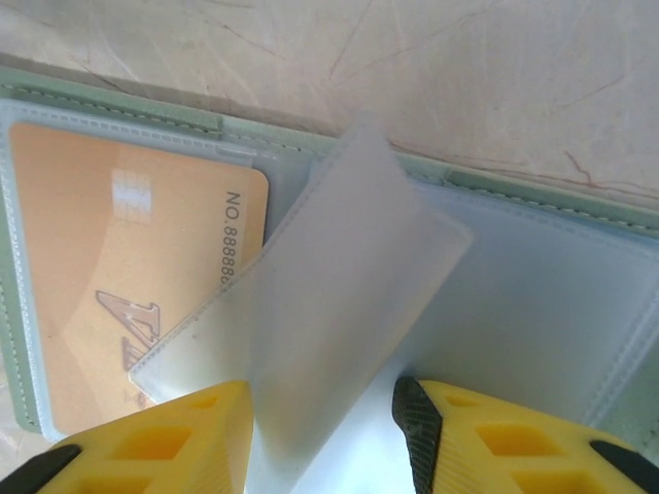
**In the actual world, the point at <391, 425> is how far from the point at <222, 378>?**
4 cm

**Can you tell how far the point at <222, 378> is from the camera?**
9 cm

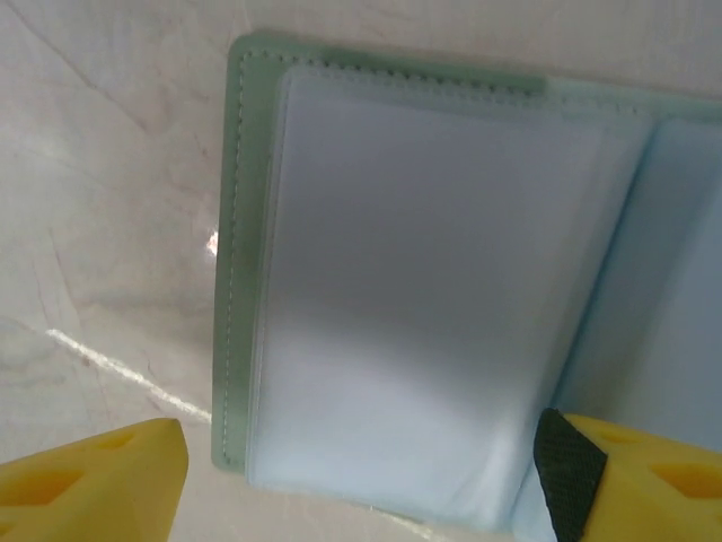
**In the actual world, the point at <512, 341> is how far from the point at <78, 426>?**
12 cm

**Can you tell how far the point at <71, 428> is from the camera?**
13 cm

